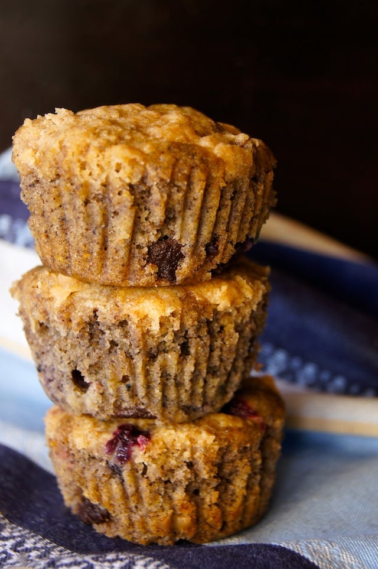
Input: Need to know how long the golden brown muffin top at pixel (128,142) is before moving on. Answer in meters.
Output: about 0.065 meters
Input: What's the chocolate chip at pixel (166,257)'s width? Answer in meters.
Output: about 0.010 meters
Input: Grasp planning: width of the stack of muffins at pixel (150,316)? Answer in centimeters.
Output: about 6.7 centimeters
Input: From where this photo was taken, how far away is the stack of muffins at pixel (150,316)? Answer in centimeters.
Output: about 25.0 centimeters
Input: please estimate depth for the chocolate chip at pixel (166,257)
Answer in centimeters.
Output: about 25.0 centimeters
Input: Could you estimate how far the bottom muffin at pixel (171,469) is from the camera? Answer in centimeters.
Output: about 26.6 centimeters
